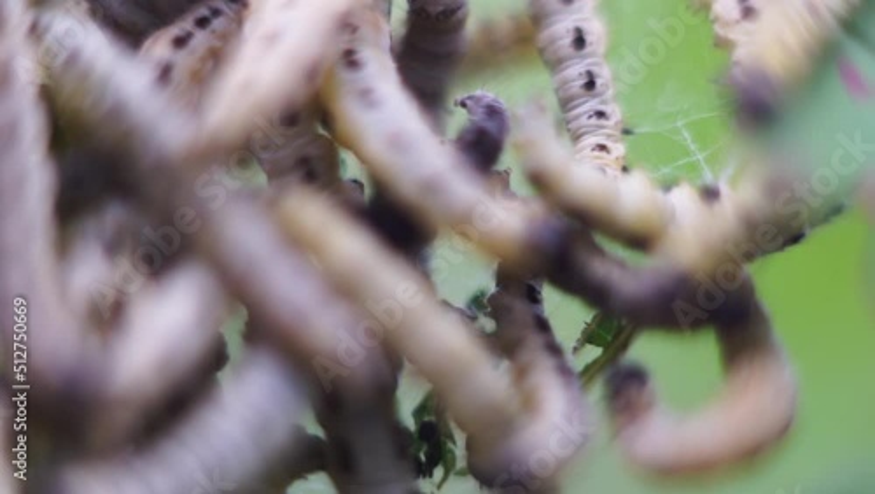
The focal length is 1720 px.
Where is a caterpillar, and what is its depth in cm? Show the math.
Pixel: (655, 209)
Edges: (522, 160), (791, 240)
Apparent size = sqrt((791 - 522)^2 + (240 - 160)^2) = 281 px
Real size ≈ 3.5 cm
Distance from the camera = focal length * real size / apparent size = 1720 * 3.5 / 281 = 21.4 cm
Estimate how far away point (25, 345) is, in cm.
19.2
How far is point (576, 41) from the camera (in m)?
0.244
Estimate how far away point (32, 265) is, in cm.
19.7
